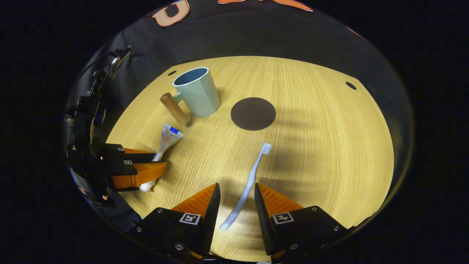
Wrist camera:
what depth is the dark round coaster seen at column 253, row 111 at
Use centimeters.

21.0

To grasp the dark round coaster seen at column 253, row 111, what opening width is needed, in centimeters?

8.1

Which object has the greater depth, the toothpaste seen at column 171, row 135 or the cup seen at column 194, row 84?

toothpaste

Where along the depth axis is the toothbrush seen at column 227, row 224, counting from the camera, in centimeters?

11.5

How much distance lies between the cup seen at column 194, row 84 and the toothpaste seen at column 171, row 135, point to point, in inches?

4.2

